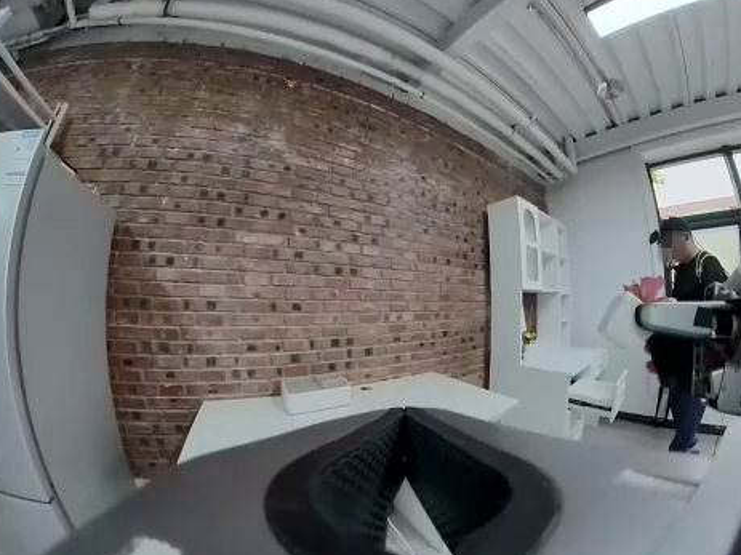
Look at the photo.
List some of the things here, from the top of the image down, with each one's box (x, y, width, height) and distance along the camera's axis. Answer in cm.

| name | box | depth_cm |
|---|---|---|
| white cabinet | [488, 197, 136, 241] | 163.5 |
| white chair | [568, 371, 59, 66] | 108.3 |
| white box | [282, 374, 68, 40] | 82.5 |

